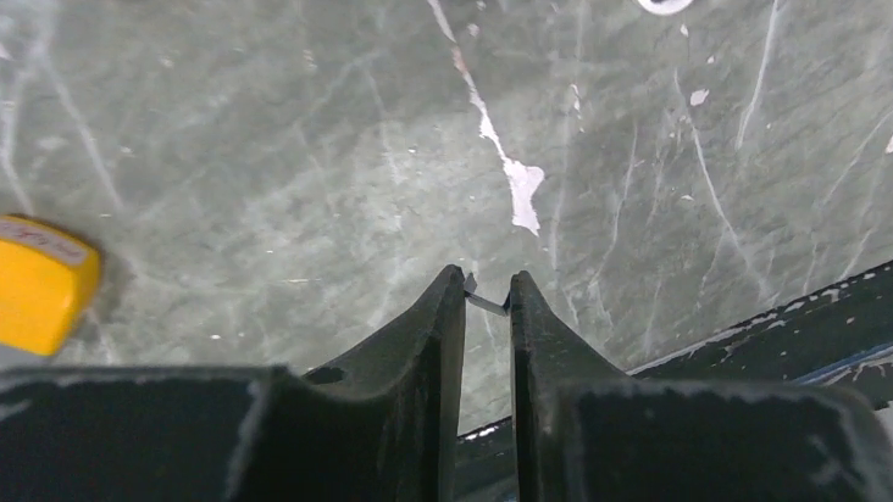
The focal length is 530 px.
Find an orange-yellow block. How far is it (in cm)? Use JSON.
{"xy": [48, 265], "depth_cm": 18.6}
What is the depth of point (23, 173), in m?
0.188
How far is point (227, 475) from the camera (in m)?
0.031
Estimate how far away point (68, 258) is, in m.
0.192
